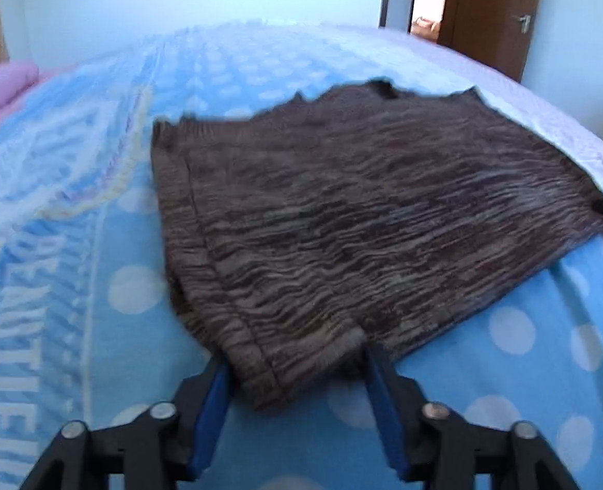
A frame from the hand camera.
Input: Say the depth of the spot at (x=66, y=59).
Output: around 136.9 cm
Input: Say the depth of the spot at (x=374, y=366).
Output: around 9.6 cm
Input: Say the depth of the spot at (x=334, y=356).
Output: around 10.5 cm
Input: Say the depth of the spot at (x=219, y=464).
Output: around 8.7 cm
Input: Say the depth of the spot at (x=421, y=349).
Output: around 12.4 cm
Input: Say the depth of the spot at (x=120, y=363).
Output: around 10.9 cm
